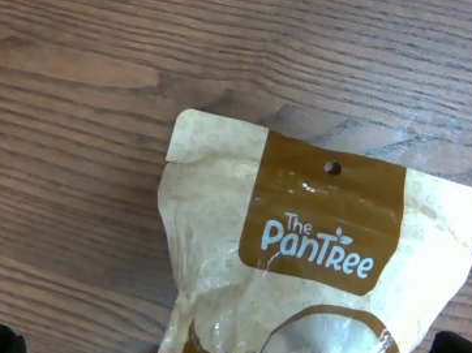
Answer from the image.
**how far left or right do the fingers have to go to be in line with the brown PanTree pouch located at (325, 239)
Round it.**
About 0.05 m to the right.

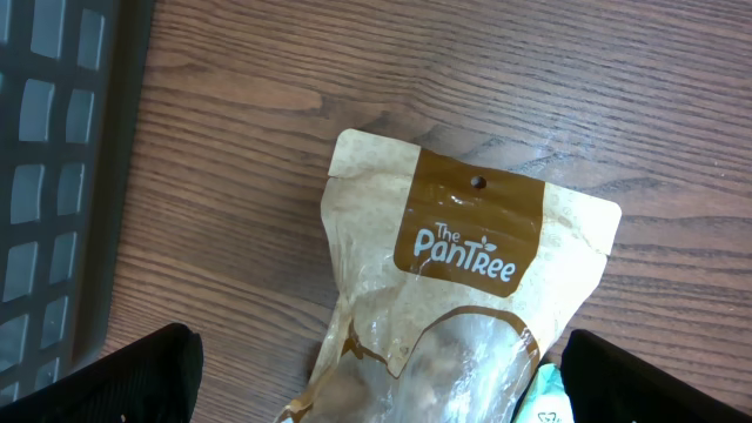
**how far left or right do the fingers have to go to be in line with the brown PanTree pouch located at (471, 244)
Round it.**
About 0.05 m to the right.

